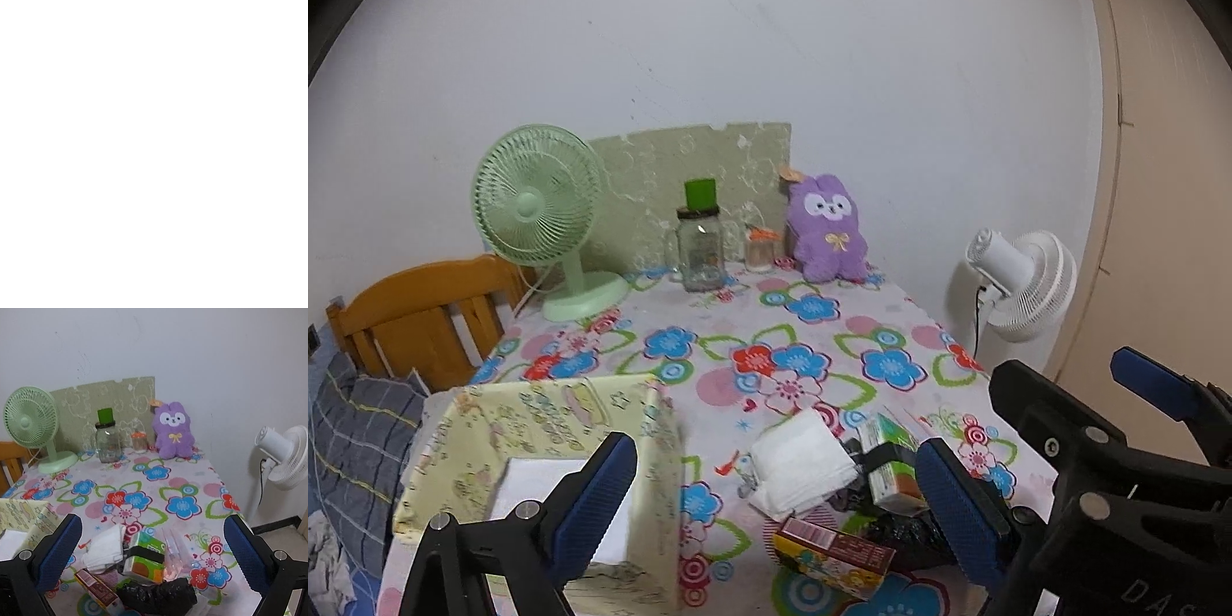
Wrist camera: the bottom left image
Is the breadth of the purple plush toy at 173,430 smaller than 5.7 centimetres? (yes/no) No.
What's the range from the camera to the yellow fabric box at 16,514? Maybe 29.6 centimetres.
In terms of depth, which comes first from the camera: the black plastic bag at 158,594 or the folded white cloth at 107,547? The black plastic bag, it seems.
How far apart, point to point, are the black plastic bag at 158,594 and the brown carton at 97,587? I'd say 7.8 centimetres.
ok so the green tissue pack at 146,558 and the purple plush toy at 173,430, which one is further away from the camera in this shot The purple plush toy is further away.
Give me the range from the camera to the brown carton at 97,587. It's 18.9 centimetres away.
